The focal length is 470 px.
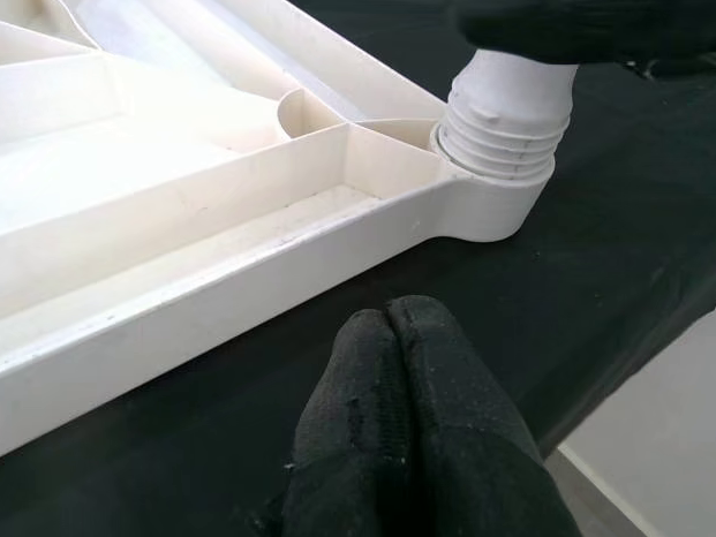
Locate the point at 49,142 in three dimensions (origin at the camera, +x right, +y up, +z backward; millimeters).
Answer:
(-155, 63, -231)

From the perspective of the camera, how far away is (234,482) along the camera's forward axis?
138 millimetres

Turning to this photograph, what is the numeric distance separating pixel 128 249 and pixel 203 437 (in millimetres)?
81

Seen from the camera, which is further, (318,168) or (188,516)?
(318,168)

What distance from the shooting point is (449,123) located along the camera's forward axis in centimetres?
20.1

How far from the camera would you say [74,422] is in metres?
0.143

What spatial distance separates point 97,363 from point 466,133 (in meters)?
0.160

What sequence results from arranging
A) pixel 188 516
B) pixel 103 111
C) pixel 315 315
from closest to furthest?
pixel 188 516, pixel 315 315, pixel 103 111

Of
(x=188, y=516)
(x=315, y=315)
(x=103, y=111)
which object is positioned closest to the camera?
(x=188, y=516)

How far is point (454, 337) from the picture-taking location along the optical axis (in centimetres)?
7.8

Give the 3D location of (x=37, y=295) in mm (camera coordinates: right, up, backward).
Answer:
(-117, -10, -167)

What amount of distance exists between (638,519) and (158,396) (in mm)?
857

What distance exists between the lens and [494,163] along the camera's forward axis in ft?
0.646

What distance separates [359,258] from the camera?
7.37 inches

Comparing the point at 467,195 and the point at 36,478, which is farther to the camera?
the point at 467,195

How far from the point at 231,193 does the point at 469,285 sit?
109 millimetres

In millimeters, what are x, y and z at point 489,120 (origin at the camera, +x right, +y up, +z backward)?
(53, 60, -188)

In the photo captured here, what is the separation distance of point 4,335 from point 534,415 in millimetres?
191

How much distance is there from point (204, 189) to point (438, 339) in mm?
140

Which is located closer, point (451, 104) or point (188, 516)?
point (188, 516)

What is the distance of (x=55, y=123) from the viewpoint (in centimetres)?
23.7

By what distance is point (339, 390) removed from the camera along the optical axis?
6.8cm

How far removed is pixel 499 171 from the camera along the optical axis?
0.199 metres
